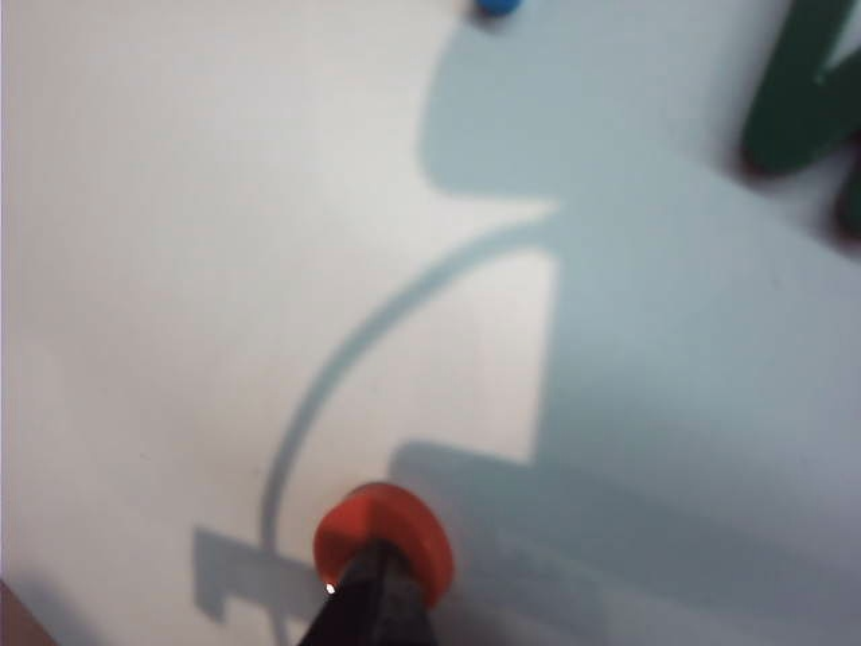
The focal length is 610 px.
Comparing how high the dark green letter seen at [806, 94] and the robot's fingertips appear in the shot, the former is higher.
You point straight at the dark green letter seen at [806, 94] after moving 0.05 m right and 0.07 m up.
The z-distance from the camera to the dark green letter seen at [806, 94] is 0.06 m.
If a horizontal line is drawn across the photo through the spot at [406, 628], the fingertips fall above it.
